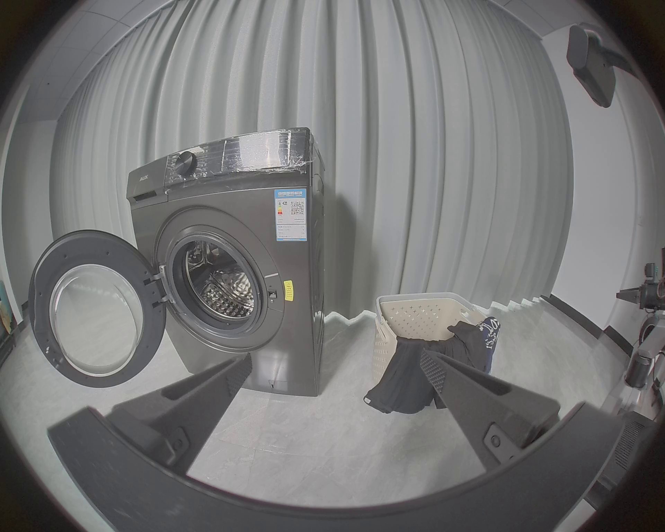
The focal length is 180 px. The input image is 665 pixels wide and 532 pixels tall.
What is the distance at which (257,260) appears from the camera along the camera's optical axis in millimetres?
414

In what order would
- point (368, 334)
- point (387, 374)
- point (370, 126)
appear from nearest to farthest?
point (387, 374)
point (370, 126)
point (368, 334)

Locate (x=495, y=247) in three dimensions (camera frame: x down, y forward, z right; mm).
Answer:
(-119, 957, 1113)

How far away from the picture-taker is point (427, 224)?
89.2 centimetres

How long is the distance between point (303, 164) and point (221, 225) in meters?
0.242

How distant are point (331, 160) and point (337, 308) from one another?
84.1cm

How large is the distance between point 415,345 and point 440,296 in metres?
0.362

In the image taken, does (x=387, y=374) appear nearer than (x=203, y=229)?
No

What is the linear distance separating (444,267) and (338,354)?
0.795 meters

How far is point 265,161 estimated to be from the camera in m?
0.321

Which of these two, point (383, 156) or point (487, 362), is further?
point (383, 156)

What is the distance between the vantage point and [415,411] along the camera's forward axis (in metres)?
0.464

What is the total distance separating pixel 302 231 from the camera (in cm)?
37.8

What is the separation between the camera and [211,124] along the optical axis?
696 millimetres

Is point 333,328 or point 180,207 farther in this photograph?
point 333,328

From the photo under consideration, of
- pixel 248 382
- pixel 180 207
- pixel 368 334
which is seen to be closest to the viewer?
pixel 180 207

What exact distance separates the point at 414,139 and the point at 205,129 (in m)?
1.106

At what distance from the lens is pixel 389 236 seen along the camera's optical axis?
0.940 meters

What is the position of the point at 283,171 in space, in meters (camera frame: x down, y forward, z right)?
(-0.187, 0.329, -0.096)

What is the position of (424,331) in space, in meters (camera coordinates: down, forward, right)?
(0.298, 0.730, 0.418)

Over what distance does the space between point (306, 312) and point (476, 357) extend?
51.7 centimetres

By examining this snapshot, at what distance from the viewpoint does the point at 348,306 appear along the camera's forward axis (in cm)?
104.5

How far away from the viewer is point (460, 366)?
2.70 inches
